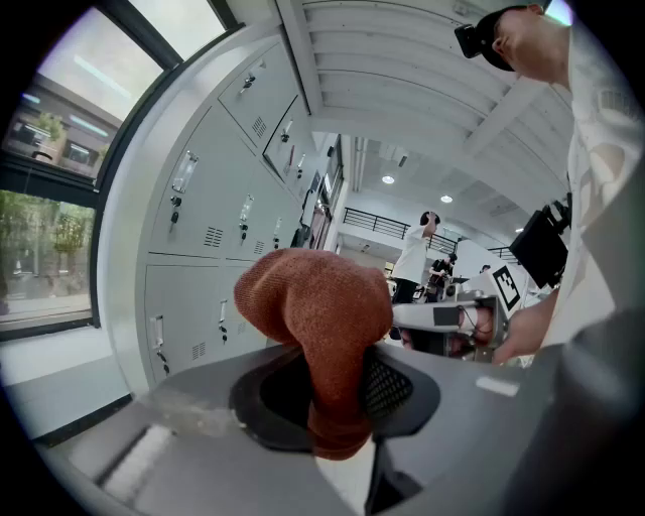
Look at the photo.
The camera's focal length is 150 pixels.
farther from camera: point x=285, y=180 or point x=333, y=329?
Point x=285, y=180.
If I'm looking through this camera, how far away is point x=330, y=281 in mm?
About 84 mm.
what's the real distance the rust-brown cloth seen at x=320, y=317 to point x=353, y=266
(in mm)
About 38 mm.
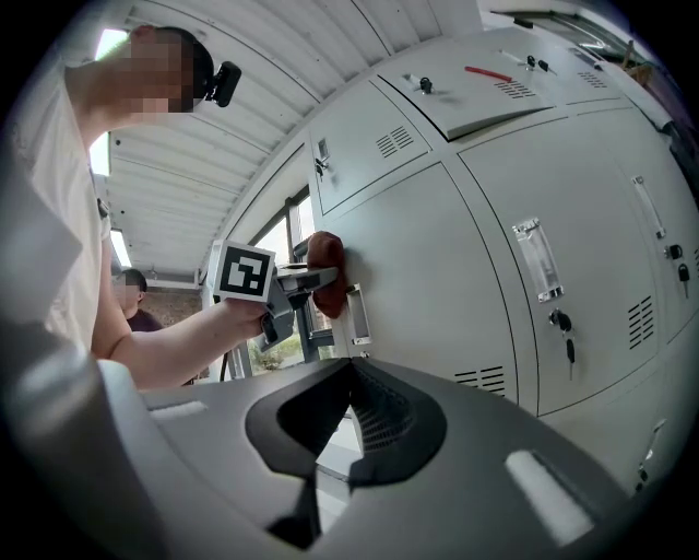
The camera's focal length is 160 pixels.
farther from camera: point x=358, y=166 or point x=390, y=261?
Point x=358, y=166.
If I'm looking through this camera, how far away is point x=222, y=164 in mm?
About 1355 mm.
what's the real distance point x=469, y=241 to the recessed door handle seen at x=357, y=313
(in mm)
About 211 mm.
